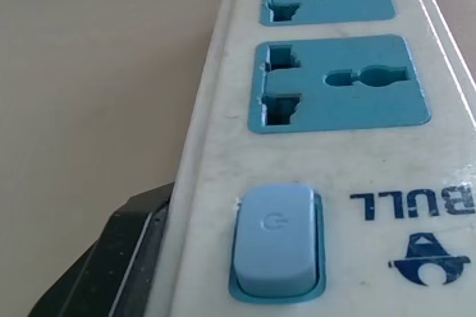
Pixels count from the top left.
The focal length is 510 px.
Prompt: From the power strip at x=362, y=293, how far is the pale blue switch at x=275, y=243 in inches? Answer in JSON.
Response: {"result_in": 0.5}

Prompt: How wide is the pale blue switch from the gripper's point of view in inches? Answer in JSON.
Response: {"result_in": 0.4}

